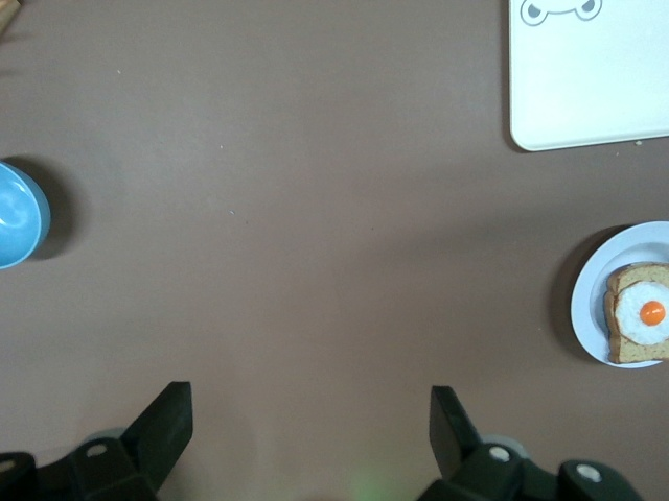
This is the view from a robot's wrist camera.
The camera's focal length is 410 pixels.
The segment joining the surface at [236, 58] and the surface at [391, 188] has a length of twenty-six centimetres.
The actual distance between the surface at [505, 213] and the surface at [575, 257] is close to thirteen centimetres.
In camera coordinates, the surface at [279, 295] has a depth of fifty-seven centimetres.
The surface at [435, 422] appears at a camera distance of fourteen centimetres.
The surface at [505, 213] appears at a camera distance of fifty-seven centimetres.
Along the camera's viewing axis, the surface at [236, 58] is fifty centimetres out.
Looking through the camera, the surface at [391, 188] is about fifty-five centimetres away.
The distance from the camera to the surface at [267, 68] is fifty centimetres.
